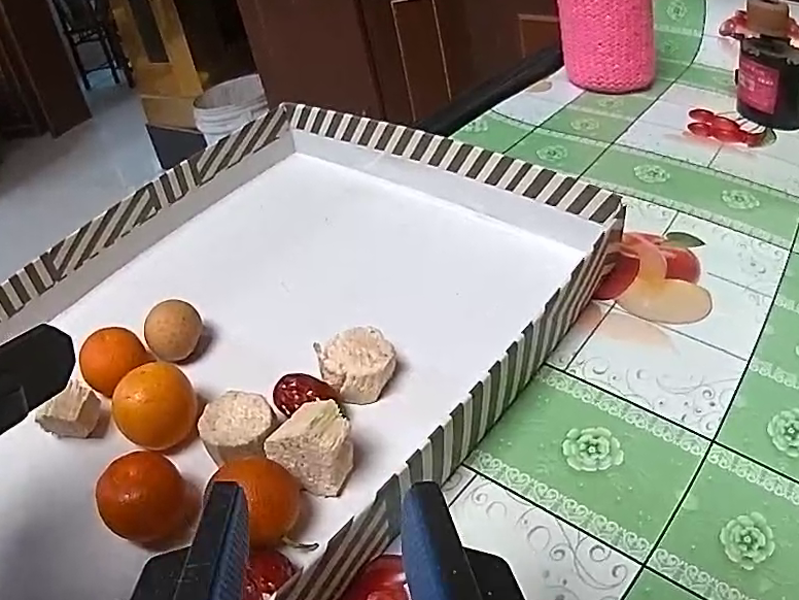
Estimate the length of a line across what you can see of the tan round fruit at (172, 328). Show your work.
Actual size ≈ 2.9 cm
Edge pixels: (157, 304), (191, 360)
Size in pixels = √((191 - 157)² + (360 - 304)²) = 66 px
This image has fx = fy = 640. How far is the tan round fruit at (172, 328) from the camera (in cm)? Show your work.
Distance from the camera = focal length × actual size / size in pixels = 640 × 2.9 / 66 = 28.1 cm
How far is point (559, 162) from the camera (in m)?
0.365
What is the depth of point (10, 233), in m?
2.412
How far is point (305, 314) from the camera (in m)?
0.292
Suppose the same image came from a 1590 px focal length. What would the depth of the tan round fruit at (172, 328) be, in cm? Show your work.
Distance from the camera = focal length × actual size / size in pixels = 1590 × 2.9 / 66 = 69.9 cm
